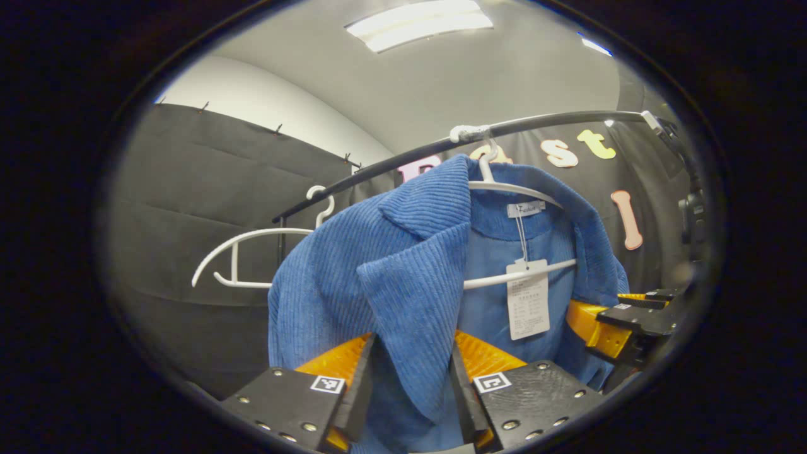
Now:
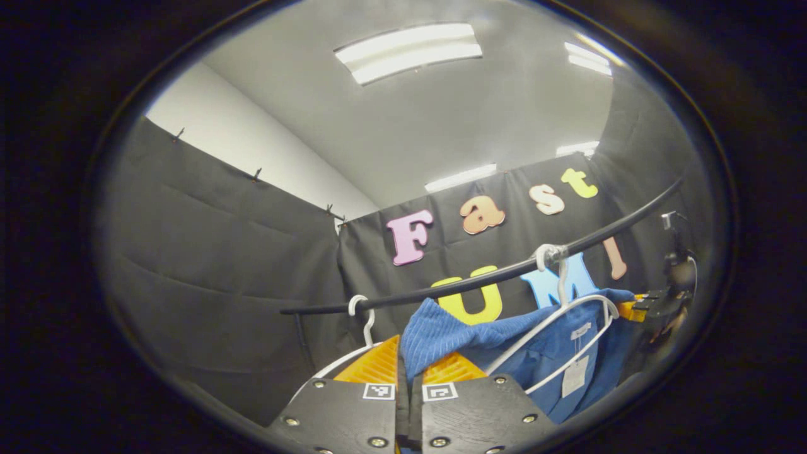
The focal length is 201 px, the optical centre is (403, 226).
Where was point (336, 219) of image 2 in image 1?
[353, 166]
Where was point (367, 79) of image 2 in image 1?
[382, 48]
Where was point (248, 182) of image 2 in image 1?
[269, 136]
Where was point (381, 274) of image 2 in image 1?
hidden
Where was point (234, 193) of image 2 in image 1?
[256, 144]
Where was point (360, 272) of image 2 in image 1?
hidden
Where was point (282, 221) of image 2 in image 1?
[299, 166]
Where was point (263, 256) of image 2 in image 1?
[278, 195]
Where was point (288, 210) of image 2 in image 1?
[306, 157]
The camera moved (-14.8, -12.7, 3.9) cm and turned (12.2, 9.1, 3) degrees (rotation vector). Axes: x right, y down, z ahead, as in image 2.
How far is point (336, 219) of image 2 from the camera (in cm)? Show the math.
Same point in image 1: (353, 166)
Lens distortion: too large to triangulate
Depth by eye ~ 151.5 cm
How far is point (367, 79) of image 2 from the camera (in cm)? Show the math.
Same point in image 1: (382, 48)
Lens distortion: too large to triangulate
Depth by eye ~ 129.7 cm
